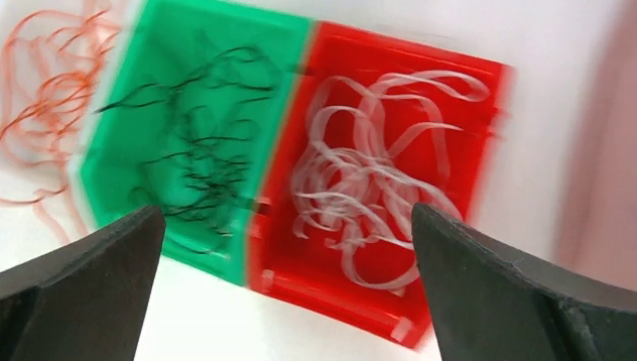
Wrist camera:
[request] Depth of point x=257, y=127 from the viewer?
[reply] 34.2 cm.
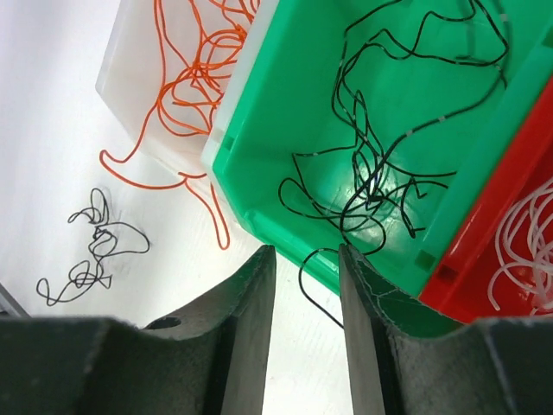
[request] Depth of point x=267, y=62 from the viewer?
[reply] 18.2 cm.
